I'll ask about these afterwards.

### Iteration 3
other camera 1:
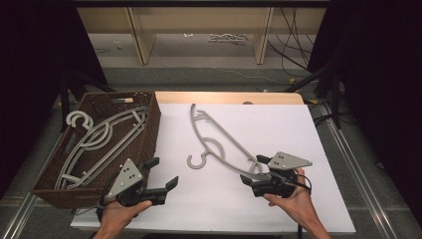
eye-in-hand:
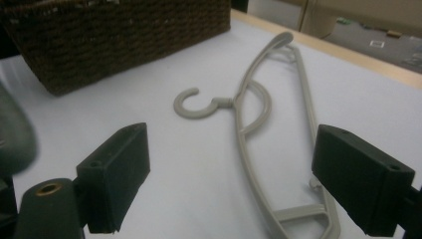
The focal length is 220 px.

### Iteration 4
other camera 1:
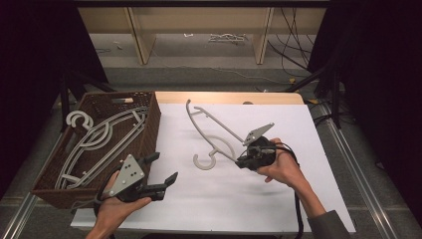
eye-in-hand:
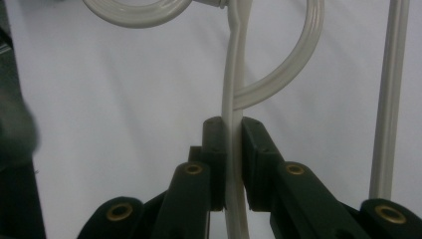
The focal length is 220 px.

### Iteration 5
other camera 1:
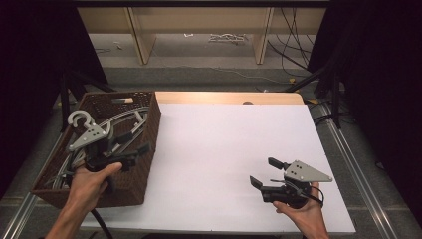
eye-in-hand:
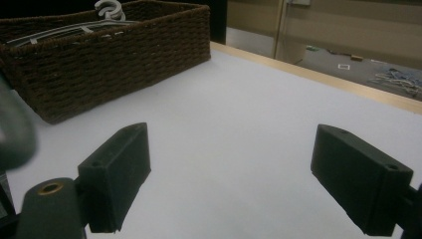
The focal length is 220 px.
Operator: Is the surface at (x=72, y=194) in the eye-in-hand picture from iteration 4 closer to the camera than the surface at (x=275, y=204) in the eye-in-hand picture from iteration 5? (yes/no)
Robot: Yes.
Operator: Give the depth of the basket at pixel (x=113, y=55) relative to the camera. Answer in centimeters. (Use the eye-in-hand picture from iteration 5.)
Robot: 37.0
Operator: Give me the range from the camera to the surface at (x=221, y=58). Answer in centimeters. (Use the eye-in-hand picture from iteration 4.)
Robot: 22.4
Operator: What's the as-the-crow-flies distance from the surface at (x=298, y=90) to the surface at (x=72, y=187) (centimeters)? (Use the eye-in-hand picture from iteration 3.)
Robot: 31.9
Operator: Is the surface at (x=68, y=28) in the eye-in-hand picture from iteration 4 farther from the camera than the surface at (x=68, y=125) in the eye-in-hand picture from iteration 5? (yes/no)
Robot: No.
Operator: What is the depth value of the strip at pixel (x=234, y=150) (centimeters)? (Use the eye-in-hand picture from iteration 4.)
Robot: 8.3
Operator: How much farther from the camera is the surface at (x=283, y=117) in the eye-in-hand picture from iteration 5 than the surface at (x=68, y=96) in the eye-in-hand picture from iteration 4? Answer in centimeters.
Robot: 11.8
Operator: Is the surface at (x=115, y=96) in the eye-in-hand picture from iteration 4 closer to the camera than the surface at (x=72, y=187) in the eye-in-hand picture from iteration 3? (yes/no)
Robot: No.
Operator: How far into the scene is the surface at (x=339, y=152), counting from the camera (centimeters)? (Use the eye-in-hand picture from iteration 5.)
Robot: 8.1
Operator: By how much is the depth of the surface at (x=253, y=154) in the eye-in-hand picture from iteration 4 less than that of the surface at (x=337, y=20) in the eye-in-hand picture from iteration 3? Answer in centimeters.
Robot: 201.9
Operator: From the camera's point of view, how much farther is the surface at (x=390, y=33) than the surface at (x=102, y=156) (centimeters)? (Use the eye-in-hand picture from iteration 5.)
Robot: 116.5
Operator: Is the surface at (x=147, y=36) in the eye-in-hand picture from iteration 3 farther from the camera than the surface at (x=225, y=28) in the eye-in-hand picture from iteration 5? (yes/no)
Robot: No.
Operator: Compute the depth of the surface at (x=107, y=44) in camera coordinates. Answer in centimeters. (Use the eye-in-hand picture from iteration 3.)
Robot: 33.2
